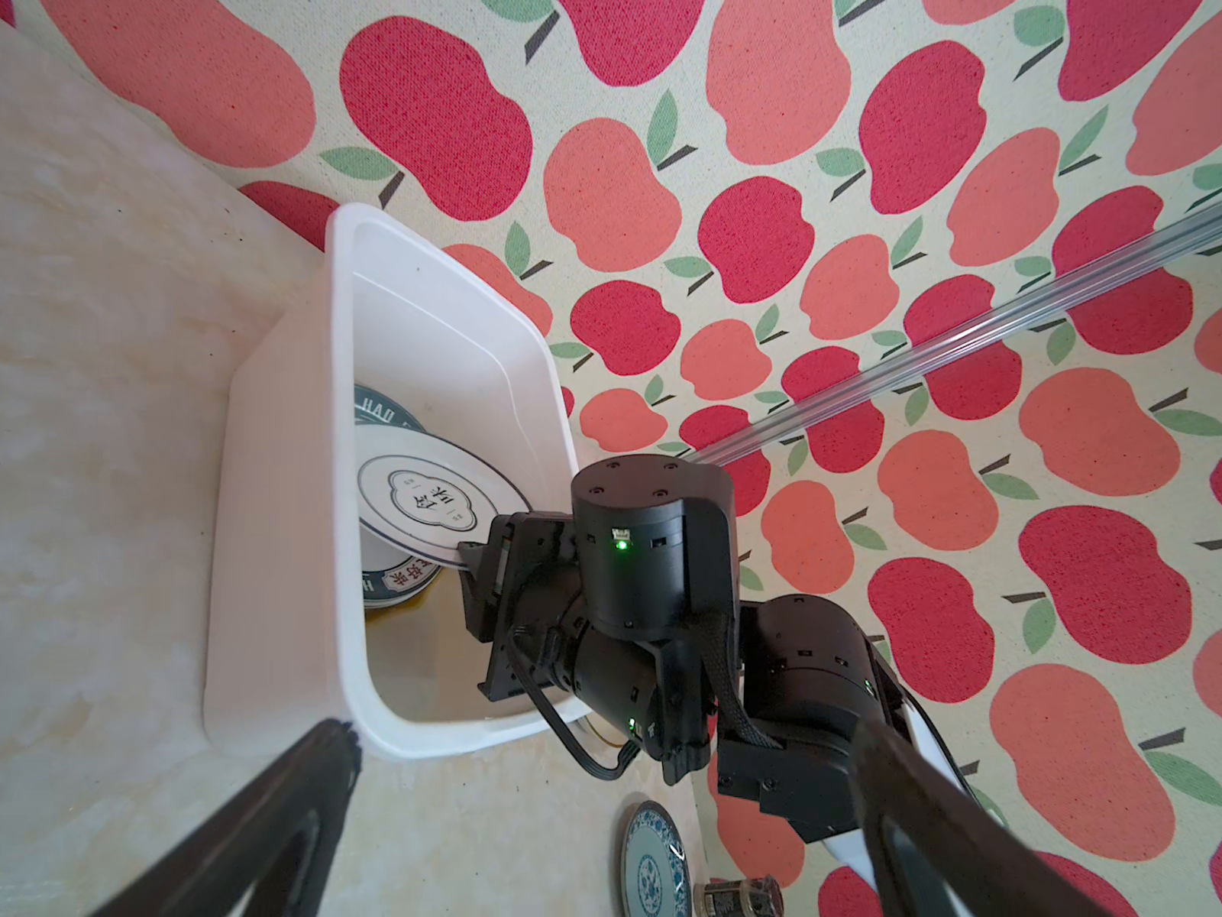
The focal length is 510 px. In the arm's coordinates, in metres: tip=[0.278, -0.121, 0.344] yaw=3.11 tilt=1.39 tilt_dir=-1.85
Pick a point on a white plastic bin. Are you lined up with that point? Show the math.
White plastic bin: at (399, 322)
Going straight down, the gripper lands at: (1, 913)
Offset right in the picture ≈ 0.005 m
Offset up in the picture ≈ 0.351 m
Picture right, in the arm's axes = (cos(yaw), sin(yaw)) = (cos(3.11), sin(3.11)) = (-1.000, 0.032)
Picture up, in the arm's axes = (-sin(yaw), cos(yaw)) = (-0.032, -1.000)
Move = offset right × picture right + offset up × picture up = 0.005 × (-1.000, 0.032) + 0.351 × (-0.032, -1.000) = (-0.016, -0.351) m
New position = tip + move = (0.278, -0.121) + (-0.016, -0.351) = (0.262, -0.472) m
Distance to move = √((-0.016)² + (-0.351)²) = 0.351 m
Lined up (within 0.02 m)? 0.351 ≥ 0.02, so no
